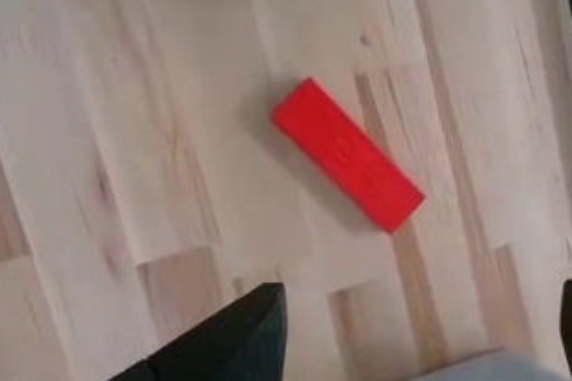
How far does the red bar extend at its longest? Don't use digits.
four inches
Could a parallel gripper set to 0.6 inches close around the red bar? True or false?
false
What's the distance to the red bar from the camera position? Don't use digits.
twelve inches
